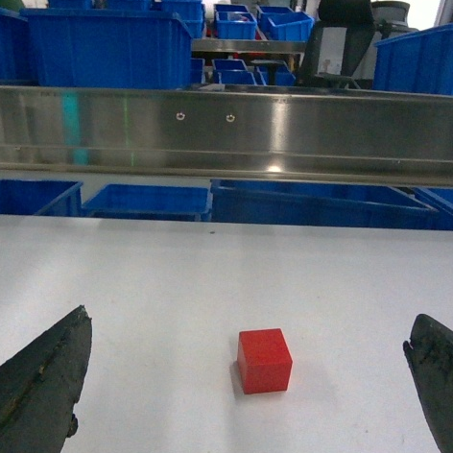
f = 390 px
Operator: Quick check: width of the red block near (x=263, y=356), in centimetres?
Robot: About 4.2 centimetres.
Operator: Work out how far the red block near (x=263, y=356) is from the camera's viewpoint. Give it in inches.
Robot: About 11.7 inches.
